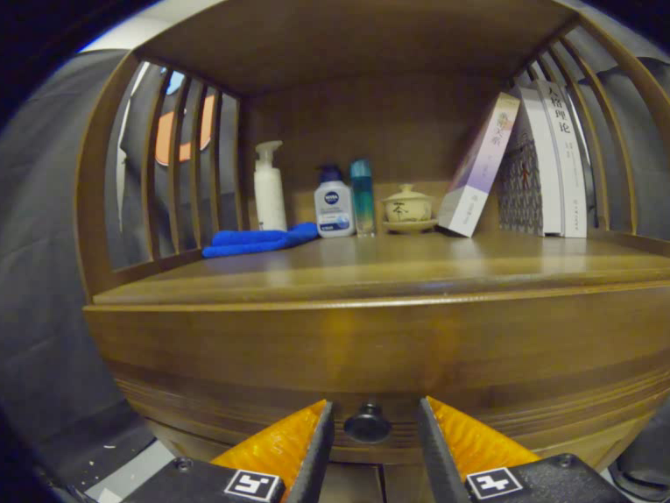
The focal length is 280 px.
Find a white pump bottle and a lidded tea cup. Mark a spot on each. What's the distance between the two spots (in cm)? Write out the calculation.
White pump bottle: pixel (269, 187), depth ~ 39.1 cm
Lidded tea cup: pixel (409, 207), depth ~ 38.4 cm
Difference in the image plane ~ 22.0 cm
Depth difference = 39.1 - 38.4 = 0.7 cm
Distance = sqrt(difference in the image plane**2 + depth difference**2) = sqrt(22.0**2 + 0.7**2) = 22.0 cm
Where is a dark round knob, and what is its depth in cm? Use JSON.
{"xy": [368, 424], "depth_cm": 13.0}
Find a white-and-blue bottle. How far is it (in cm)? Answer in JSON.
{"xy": [334, 204], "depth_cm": 43.2}
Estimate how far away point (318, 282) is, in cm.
15.0
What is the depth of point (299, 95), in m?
0.390
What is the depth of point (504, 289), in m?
0.131
